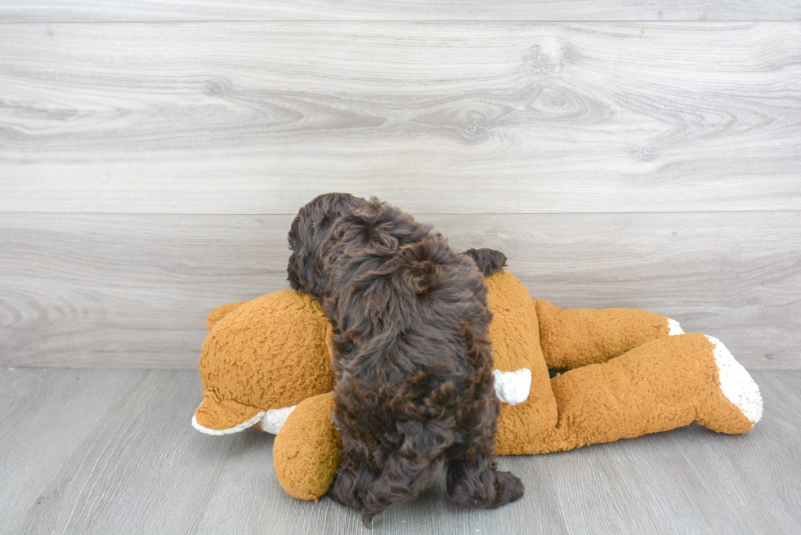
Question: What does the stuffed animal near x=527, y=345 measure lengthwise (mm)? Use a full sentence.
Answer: The maximum extent of the stuffed animal near x=527, y=345 is roughly 520 mm.

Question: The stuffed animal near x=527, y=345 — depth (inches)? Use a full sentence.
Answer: Looking through the camera, the stuffed animal near x=527, y=345 is about 27.4 in away.

